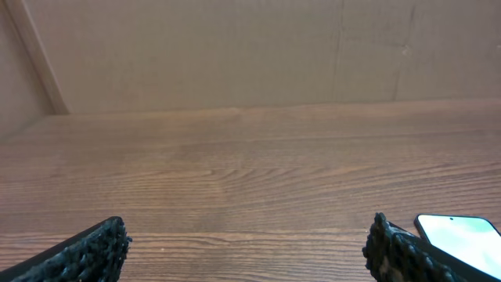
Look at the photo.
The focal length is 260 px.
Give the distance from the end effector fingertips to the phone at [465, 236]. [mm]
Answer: 291 millimeters, roughly.
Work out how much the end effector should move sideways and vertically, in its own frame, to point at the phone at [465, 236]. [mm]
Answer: Go 227 millimeters to the right and 134 millimeters down.
